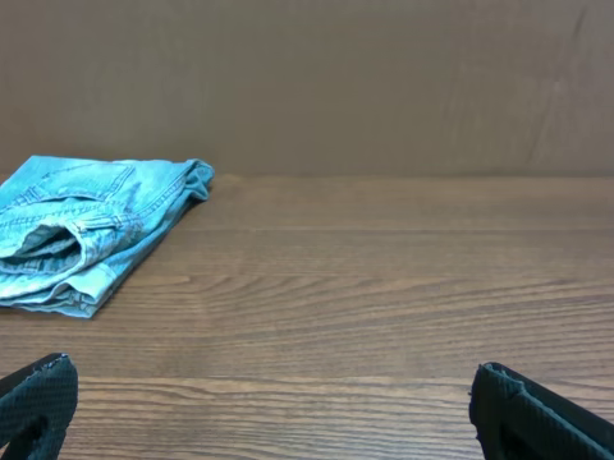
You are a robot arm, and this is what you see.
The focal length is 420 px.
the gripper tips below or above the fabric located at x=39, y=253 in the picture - Below.
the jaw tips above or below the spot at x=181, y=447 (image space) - Above.
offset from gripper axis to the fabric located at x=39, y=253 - Left by 20.9 cm, down by 10.4 cm.
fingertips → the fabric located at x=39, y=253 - 33.8 cm.
